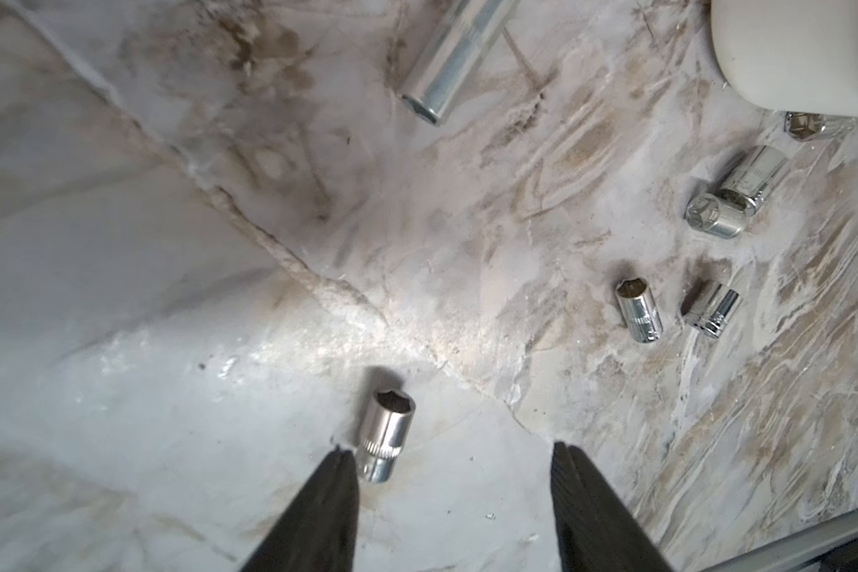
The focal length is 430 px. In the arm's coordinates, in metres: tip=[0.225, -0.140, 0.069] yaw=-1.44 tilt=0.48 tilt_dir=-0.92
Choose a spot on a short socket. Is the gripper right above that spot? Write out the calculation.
Short socket: pixel (390, 407)
Spot straight below the gripper: (388, 346)
Error right in the picture ≈ -0.003 m
Error up in the picture ≈ -0.015 m
Picture right, in the arm's axes = (cos(yaw), sin(yaw)) = (cos(-1.44), sin(-1.44)) = (0.130, -0.991)
Picture up, in the arm's axes = (-sin(yaw), cos(yaw)) = (0.991, 0.130)
Move = error right × picture right + error up × picture up = -0.003 × (0.130, -0.991) + (-0.015) × (0.991, 0.130) = (-0.015, 0.001) m
Target = tip + move = (0.225, -0.140) + (-0.015, 0.001) = (0.210, -0.139) m
Length of the move = √((-0.015)² + 0.001²) = 0.015 m
Lined up (within 0.02 m)? 0.015 < 0.02, so yes
